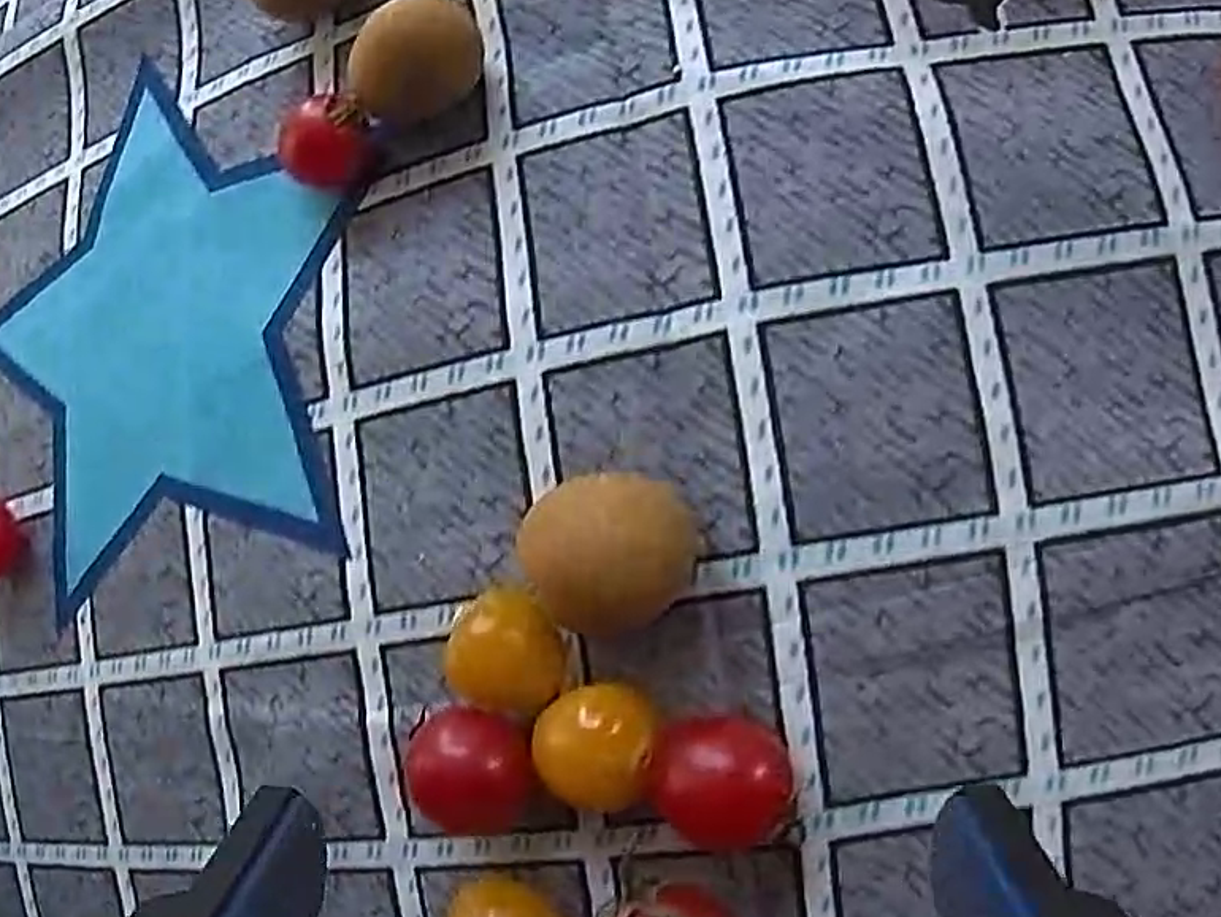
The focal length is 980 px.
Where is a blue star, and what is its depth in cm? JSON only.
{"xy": [173, 352], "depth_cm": 19.5}
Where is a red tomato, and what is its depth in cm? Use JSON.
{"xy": [325, 138], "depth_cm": 17.0}
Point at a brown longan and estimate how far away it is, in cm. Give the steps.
Pixel: (611, 552)
Edges: (536, 600), (684, 498)
Apparent size = √((684 − 536)² + (600 − 498)²) = 180 px
Physical size ≈ 2.8 cm
Distance = focal length × physical size / apparent size = 980 × 2.8 / 180 = 15.2 cm
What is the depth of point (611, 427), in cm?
16.7
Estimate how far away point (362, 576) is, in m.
0.180
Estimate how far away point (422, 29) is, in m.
0.157
